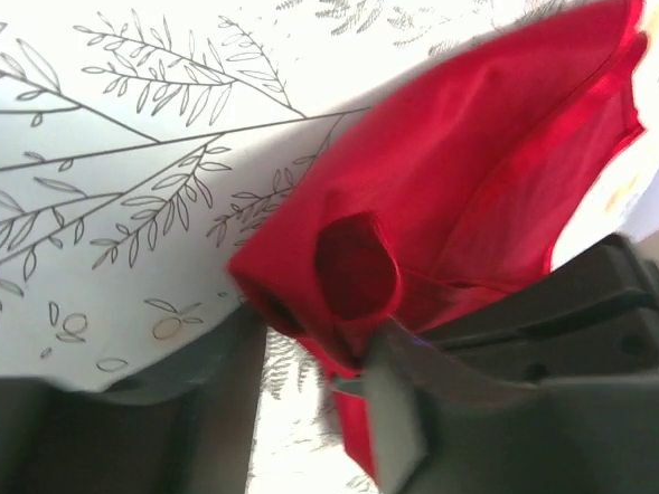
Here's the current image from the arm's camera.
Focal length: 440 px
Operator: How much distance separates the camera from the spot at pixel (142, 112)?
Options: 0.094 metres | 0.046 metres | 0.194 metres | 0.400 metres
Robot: 0.094 metres
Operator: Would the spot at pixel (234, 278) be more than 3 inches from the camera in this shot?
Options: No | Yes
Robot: Yes
